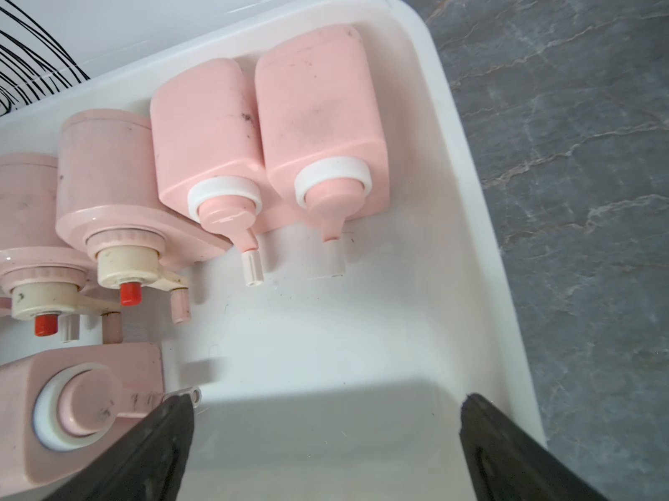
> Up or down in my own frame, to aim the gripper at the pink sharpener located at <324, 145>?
Move up.
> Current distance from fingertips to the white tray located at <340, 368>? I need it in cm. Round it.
7 cm away.
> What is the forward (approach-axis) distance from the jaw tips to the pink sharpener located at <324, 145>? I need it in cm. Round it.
About 6 cm, forward only.
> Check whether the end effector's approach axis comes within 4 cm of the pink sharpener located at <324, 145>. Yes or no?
No.
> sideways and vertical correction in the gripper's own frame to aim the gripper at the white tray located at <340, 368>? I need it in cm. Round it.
The gripper should go 1 cm right and 5 cm down.
